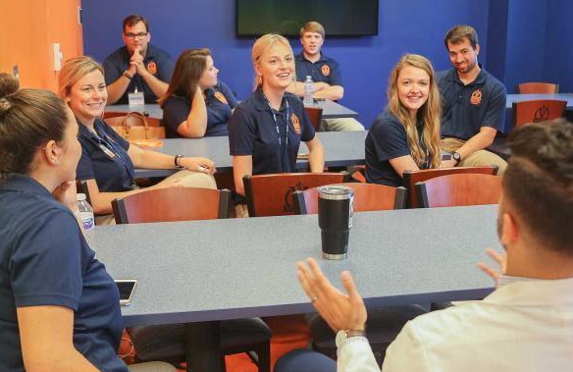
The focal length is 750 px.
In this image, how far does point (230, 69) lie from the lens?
25.4 feet

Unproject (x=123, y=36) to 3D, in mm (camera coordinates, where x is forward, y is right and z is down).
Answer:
(7292, -1572, -1436)

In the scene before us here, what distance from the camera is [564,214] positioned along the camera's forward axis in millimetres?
1165

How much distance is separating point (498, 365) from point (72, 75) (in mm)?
2742

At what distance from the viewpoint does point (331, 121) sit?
21.5 ft

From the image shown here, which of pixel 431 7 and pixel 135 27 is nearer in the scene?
pixel 135 27

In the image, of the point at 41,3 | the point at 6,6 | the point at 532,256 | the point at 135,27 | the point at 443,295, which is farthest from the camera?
the point at 135,27

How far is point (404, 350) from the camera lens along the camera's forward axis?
4.06ft

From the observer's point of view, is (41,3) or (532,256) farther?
(41,3)

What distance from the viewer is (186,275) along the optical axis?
2.17 m

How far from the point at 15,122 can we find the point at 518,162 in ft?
3.49

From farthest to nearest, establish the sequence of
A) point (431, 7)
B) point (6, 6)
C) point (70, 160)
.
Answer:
1. point (431, 7)
2. point (6, 6)
3. point (70, 160)

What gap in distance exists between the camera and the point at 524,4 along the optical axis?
7.77m

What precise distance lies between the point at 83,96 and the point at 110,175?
1.27 ft

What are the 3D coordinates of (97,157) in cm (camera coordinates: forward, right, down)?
(354, -88, -13)

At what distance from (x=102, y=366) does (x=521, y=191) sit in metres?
1.04

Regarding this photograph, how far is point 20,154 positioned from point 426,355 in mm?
990

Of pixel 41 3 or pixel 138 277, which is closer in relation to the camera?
pixel 138 277

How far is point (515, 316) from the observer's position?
47.1 inches

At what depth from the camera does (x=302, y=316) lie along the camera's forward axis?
3621 millimetres

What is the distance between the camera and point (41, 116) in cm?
167

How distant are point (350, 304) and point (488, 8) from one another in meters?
7.25

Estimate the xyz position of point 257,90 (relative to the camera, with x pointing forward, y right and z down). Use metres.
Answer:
(3.73, -0.14, -0.47)
